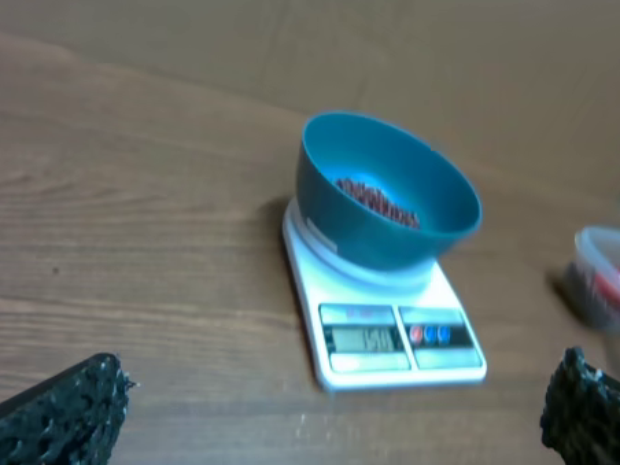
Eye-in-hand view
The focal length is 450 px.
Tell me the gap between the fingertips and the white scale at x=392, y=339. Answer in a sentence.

The Euclidean distance from the gripper fingertips to the white scale is 262 mm.

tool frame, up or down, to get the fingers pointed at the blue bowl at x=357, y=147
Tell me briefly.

Move down.

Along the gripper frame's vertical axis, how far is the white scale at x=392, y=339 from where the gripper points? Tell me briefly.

Go 162 mm down.

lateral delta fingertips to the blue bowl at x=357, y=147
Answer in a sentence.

The side-to-side move that centers the gripper on the blue bowl is 13 mm right.

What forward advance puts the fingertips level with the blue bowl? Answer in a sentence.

Projected onto the approach axis, the distance from the fingertips to the blue bowl comes to 362 mm.

